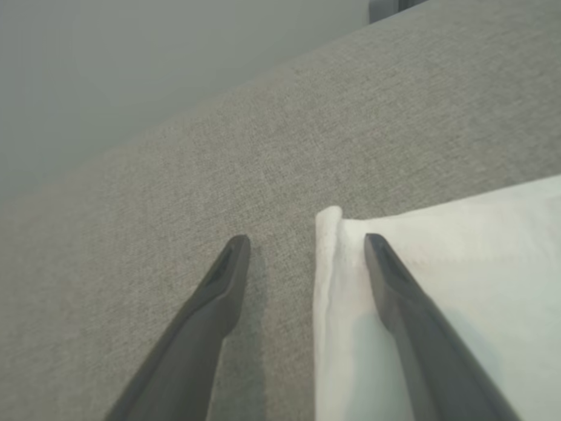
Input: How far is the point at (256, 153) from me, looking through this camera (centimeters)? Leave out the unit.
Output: 13.6
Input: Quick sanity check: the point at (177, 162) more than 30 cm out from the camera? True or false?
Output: False.
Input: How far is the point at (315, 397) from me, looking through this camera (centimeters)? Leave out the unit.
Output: 7.9
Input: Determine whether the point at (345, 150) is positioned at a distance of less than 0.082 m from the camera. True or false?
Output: False.
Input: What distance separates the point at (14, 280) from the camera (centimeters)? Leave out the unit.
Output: 14.3
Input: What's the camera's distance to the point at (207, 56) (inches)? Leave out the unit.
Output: 16.1
